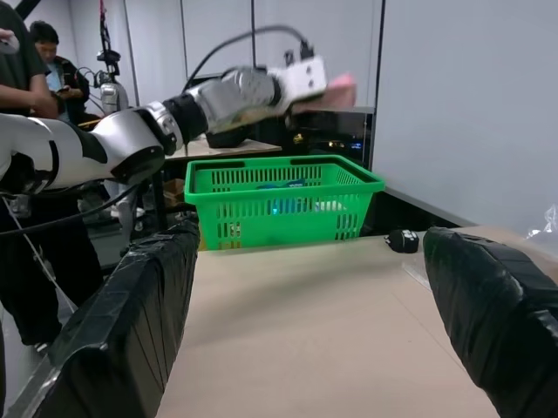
camera-to-carton at pixel (342,84) distance - 440mm.
the basket at pixel (279,205) distance to camera - 643mm.
the point at (477,330) depth (from camera) - 72mm.
distance from camera to the point at (26,69) - 1045mm.
sensor-to-point at (493,298) distance - 67mm.
